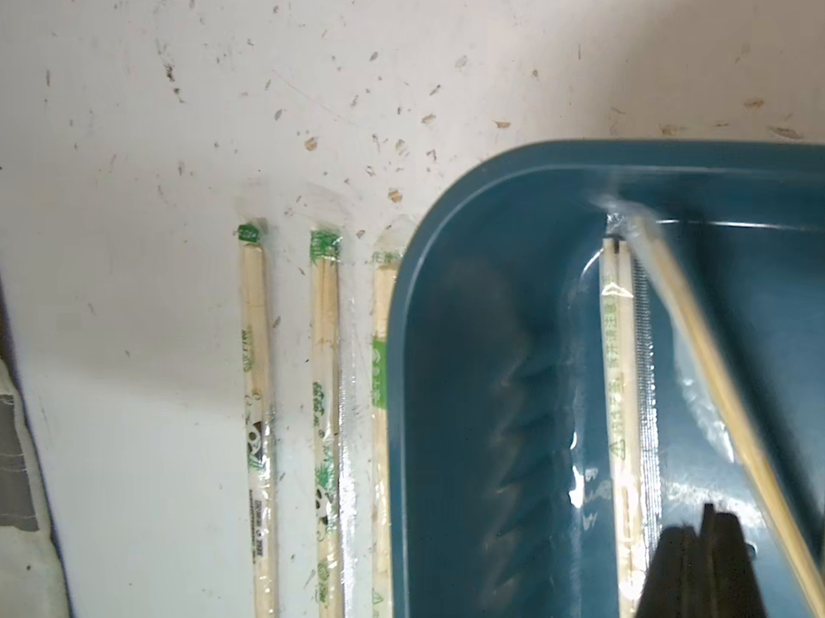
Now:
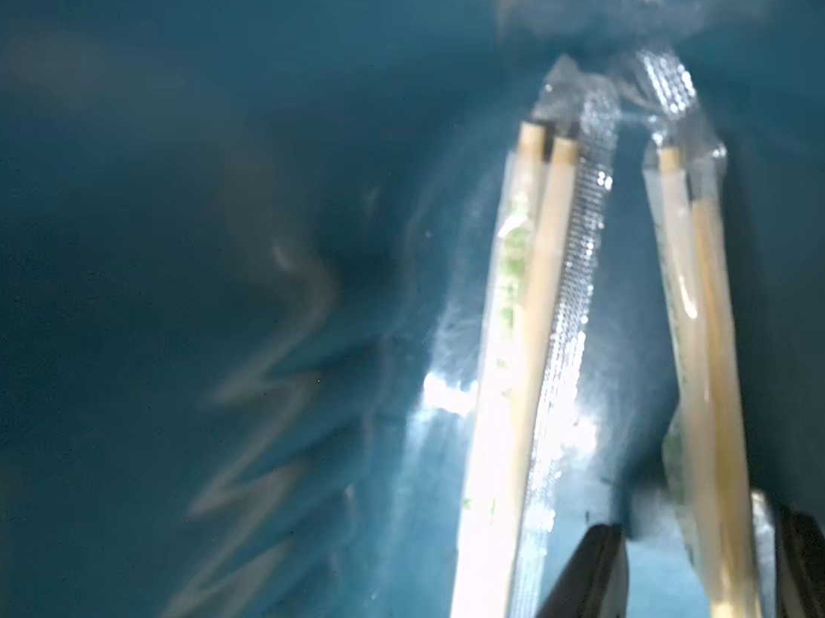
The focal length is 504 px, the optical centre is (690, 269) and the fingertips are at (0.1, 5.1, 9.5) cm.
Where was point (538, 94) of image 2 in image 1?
[606, 223]
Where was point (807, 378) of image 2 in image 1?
[779, 345]
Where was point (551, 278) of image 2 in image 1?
[630, 310]
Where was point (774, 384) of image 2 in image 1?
[761, 354]
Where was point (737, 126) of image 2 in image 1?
[701, 207]
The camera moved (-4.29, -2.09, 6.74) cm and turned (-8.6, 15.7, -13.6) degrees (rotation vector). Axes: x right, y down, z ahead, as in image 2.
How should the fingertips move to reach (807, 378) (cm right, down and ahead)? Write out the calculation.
Match in image 1: (779, 345)
Lens distortion: small
Without the rotation = (779, 345) rotated by (8.6, -15.7, 13.6) degrees = (630, 271)
Shift in x = 630 - 807 = -177 px
Pixels from centre = 630 - 690 = -60 px
Depth = (focal length * move right - pixels from centre * move ahead) / shift = (504 * (-4.29) - (-60) * 6.74) / (-177) = (-2162.16 - (-404.4)) / (-177) = -1757.76 / (-177) = 9.9 cm
Right of the camera = (x - centre x) * depth / focal length = (807 - 690) * 9.9 / 504 = 2.3 cm
Down from the camera = (y - centre y) * depth / focal length = (378 - 269) * 9.9 / 504 = 2.1 cm
Offset = (right, down, depth) - fingertips = (2.3, 2.1, 9.9) - (0.1, 5.1, 9.5) = (2.2, -3.0, 0.4) cm
Would closing now pinch that exact spot? no
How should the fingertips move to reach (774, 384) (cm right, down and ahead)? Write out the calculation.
Match in image 1: (761, 354)
Lens distortion: small
Without the rotation = (761, 354) rotated by (8.6, -15.7, 13.6) degrees = (610, 276)
Shift in x = 610 - 774 = -164 px
Pixels from centre = 610 - 690 = -80 px
Depth = (focal length * move right - pixels from centre * move ahead) / shift = (504 * (-4.29) - (-80) * 6.74) / (-164) = (-2162.16 - (-539.2)) / (-164) = -1622.96 / (-164) = 9.9 cm
Right of the camera: about 1.6 cm
Down from the camera: about 2.1 cm
Offset = (right, down, depth) - fingertips = (1.6, 2.1, 9.9) - (0.1, 5.1, 9.5) = (1.5, -3.0, 0.4) cm
Would closing now pinch that exact spot? no
